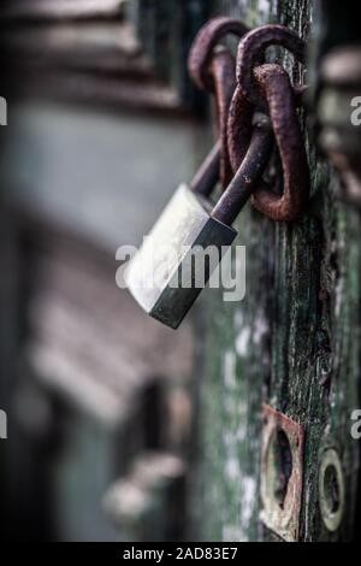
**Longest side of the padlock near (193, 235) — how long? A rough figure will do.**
Around 0.07 metres.

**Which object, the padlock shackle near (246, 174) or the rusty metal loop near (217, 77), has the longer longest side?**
The rusty metal loop.

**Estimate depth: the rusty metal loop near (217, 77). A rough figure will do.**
Around 0.44 metres.

